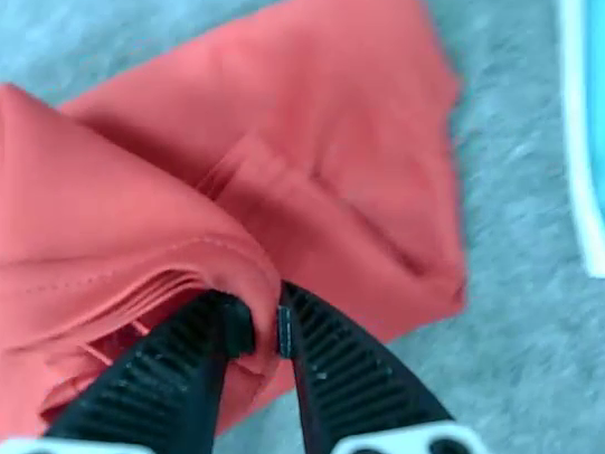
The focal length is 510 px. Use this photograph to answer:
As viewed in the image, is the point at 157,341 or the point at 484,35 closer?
the point at 157,341

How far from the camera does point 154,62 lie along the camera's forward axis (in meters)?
0.163

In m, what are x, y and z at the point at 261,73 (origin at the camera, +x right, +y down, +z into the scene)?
(-0.013, -0.050, 0.164)

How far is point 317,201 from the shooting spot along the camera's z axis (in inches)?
6.81

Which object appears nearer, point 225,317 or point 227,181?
point 225,317

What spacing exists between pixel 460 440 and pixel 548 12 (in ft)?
0.505

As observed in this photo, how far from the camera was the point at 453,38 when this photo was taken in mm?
175

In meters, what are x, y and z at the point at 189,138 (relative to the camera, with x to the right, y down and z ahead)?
(-0.037, -0.029, 0.165)

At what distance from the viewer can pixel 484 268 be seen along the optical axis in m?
0.196

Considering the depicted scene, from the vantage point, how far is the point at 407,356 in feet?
0.661

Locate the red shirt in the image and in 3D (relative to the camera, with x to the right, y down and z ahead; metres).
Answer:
[306, 181], at (0.002, -0.015, 0.171)

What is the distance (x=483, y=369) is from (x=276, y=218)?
10.4 cm

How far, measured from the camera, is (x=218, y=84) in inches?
6.44

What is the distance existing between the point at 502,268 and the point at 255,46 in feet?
0.401

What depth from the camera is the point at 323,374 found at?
9.5 cm

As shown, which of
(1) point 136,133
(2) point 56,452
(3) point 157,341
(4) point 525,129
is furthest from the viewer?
(4) point 525,129

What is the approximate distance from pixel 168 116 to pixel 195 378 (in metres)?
0.097

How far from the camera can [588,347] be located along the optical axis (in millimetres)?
207
